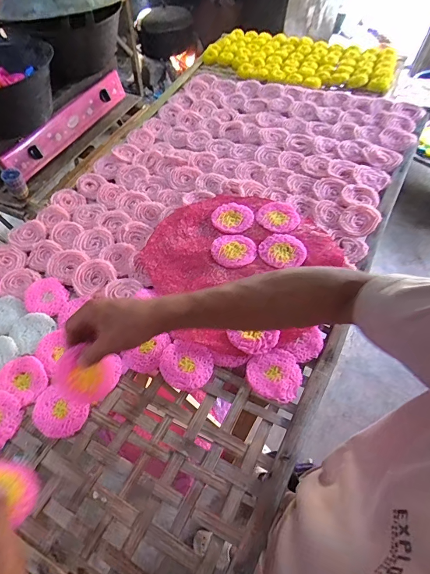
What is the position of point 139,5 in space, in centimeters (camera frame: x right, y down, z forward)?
(-51.3, -174.4, 225.0)

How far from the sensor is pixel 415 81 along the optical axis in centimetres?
174.6

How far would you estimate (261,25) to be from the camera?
7.438 ft

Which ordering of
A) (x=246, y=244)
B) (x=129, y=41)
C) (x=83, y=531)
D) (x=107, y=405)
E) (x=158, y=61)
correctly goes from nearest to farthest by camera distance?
(x=83, y=531) < (x=107, y=405) < (x=246, y=244) < (x=129, y=41) < (x=158, y=61)

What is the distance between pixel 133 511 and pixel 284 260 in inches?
17.39

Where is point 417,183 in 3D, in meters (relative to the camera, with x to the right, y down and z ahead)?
(0.874, -0.436, 1.692)

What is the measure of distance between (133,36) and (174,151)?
1.97 metres

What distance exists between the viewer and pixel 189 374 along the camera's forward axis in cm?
47.4

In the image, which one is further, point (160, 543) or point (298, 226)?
point (298, 226)

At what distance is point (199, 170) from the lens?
0.77 metres

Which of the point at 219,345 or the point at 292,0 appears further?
the point at 292,0

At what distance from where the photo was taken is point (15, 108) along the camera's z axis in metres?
0.98

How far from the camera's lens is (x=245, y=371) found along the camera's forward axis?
49.0 cm

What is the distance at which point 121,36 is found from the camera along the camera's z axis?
2.15m

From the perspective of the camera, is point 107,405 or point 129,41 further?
point 129,41

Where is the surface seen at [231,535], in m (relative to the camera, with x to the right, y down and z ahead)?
(0.016, 0.294, 0.366)

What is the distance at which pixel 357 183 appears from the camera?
2.338 feet

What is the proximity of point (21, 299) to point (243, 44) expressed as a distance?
3.366ft

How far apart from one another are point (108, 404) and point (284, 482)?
25.4 centimetres

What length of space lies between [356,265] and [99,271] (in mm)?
440

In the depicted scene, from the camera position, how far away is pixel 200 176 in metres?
0.76

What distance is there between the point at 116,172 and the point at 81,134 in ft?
2.14

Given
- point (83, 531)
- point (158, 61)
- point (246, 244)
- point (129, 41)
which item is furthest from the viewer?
point (158, 61)
